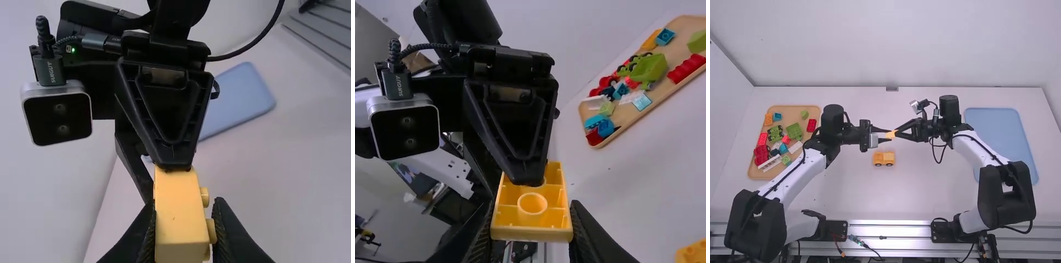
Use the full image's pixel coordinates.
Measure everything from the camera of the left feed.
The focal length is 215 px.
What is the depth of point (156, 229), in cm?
7.6
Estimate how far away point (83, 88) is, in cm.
15.0
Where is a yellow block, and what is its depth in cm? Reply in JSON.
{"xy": [178, 214], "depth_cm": 8.1}
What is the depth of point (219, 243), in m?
0.068
